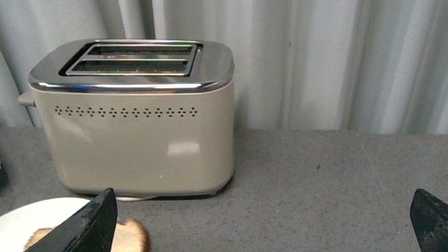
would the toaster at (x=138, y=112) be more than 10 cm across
yep
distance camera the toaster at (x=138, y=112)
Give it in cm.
41.9
